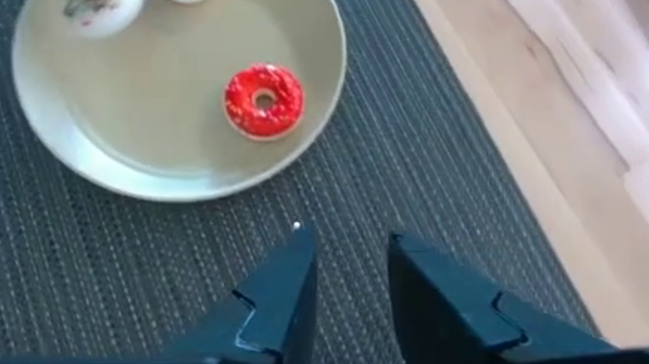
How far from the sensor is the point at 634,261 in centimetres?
31.8

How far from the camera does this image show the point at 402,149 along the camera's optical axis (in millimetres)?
320

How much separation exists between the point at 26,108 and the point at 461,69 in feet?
0.912

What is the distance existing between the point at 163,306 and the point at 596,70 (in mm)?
339

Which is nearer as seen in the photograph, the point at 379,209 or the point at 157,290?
the point at 157,290

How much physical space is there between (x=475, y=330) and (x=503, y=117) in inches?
11.73

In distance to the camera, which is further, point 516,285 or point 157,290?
point 516,285

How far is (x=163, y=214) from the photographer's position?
289 mm

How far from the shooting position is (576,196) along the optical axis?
0.326 meters

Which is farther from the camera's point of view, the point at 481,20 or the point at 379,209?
the point at 481,20

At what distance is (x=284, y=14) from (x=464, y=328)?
292mm

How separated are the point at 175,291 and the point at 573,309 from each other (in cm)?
24.2

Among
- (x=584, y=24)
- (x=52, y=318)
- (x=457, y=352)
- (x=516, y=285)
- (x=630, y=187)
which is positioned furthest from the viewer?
(x=584, y=24)

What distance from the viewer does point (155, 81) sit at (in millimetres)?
305

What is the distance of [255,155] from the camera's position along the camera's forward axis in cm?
29.7

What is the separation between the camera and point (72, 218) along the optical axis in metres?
0.281

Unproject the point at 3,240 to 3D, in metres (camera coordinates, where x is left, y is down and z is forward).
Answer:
(0.184, 0.034, 0.273)

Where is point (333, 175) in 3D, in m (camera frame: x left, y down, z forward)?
(-0.005, -0.004, 0.309)

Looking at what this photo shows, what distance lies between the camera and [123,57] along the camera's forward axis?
306 mm

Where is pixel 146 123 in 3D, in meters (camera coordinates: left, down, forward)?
(0.110, -0.036, 0.297)

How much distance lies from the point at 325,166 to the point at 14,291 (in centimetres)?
19.3

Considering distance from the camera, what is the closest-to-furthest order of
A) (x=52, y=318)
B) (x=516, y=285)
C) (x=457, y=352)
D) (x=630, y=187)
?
(x=457, y=352)
(x=52, y=318)
(x=516, y=285)
(x=630, y=187)

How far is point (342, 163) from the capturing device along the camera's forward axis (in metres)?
0.312
